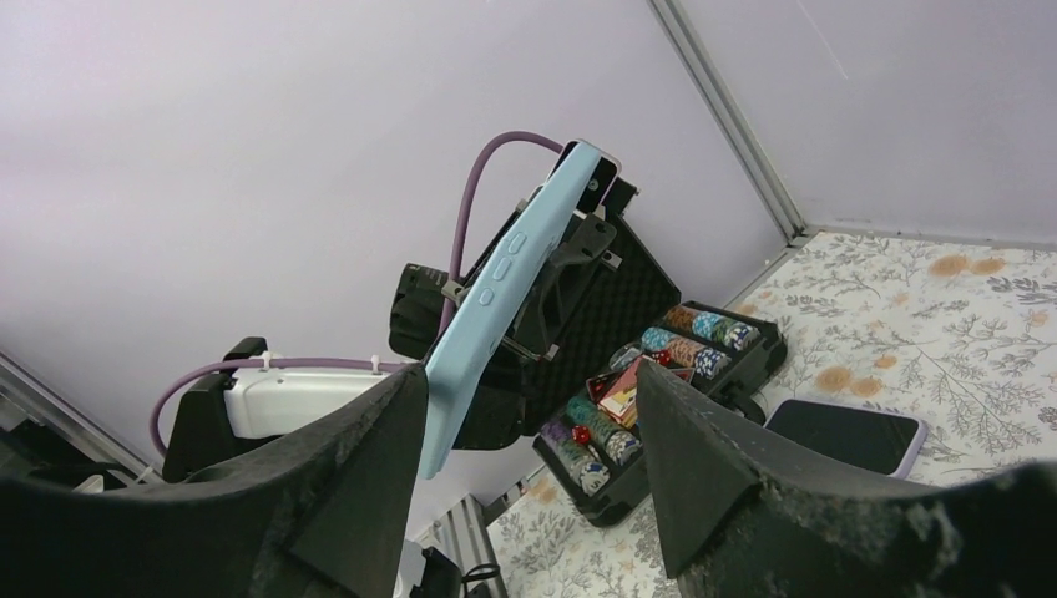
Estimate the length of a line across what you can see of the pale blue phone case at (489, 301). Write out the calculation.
True span ~ 2.0 cm
Edges: (469, 291), (515, 315)
Apparent span = sqrt((515 - 469)**2 + (315 - 291)**2) = 52 px
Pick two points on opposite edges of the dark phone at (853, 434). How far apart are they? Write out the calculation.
True span ~ 14.4 cm
Edges: (773, 415), (916, 450)
Apparent span = sqrt((916 - 773)**2 + (450 - 415)**2) = 147 px
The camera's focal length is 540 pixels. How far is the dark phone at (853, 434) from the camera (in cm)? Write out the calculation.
Depth = focal length * true span / apparent span = 540 * 14.4 / 147 = 52.9 cm
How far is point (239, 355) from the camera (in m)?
0.461
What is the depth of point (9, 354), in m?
0.702
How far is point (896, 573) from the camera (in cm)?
4.6
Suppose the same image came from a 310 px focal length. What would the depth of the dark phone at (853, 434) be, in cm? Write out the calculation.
Depth = focal length * true span / apparent span = 310 * 14.4 / 147 = 30.4 cm
